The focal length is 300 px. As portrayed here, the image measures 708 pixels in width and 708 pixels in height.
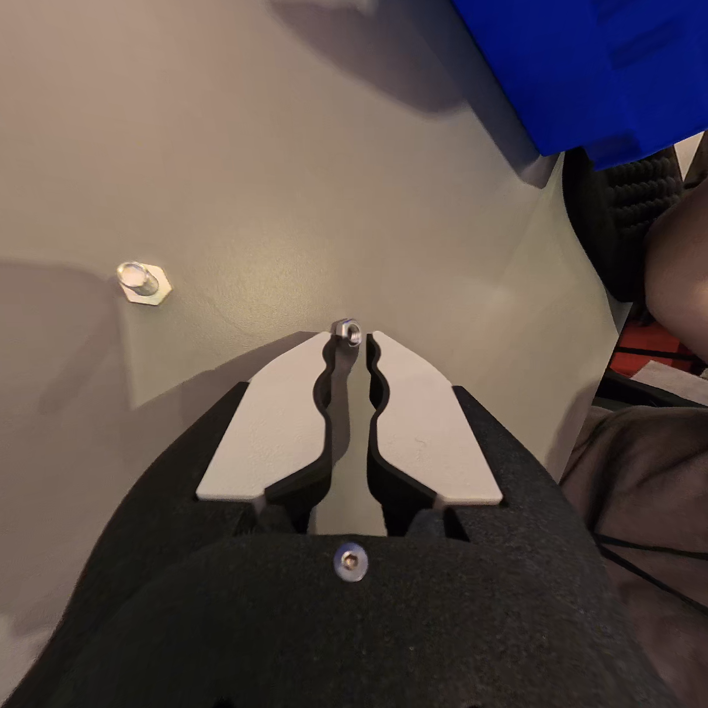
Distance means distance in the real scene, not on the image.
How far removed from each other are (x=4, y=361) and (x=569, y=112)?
27.8 cm

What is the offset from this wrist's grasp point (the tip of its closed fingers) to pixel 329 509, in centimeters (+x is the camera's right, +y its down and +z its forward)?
(-1.3, 9.3, 1.8)

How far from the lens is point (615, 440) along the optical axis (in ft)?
1.149

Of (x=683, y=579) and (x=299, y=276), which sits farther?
(x=683, y=579)

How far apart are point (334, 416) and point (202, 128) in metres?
0.133

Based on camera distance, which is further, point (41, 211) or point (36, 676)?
point (41, 211)

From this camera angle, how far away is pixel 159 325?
0.112 metres

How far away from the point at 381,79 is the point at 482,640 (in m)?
0.196

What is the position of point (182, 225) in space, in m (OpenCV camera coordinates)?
(-0.064, -0.048, 0.111)

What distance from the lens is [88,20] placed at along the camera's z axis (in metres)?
0.091

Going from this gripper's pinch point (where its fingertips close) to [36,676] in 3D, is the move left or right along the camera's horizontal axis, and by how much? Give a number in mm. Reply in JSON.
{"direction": "left", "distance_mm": 43}

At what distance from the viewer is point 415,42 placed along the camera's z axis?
0.478 feet

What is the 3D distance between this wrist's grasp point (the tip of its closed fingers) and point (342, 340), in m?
0.008

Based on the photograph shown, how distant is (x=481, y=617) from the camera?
44mm

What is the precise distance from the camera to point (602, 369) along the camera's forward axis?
29.8cm

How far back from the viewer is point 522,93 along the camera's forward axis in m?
0.170

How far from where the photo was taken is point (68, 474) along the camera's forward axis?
105 millimetres

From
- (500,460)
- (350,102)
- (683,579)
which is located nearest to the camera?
(500,460)

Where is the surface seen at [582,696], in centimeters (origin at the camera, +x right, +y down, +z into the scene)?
(2.9, 4.3, 3.8)

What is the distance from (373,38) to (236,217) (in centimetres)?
10.6

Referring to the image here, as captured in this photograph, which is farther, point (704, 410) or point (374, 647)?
point (704, 410)

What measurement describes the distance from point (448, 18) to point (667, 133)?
0.415ft

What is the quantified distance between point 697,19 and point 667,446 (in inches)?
14.45

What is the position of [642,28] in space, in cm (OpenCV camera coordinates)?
(12.0, -13.5, 12.3)

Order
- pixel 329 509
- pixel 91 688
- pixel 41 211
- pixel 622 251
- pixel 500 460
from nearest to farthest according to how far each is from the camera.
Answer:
pixel 91 688
pixel 500 460
pixel 41 211
pixel 329 509
pixel 622 251

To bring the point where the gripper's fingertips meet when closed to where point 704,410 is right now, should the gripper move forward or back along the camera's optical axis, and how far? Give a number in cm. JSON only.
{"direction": "forward", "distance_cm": 19.3}

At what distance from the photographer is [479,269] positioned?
192 mm
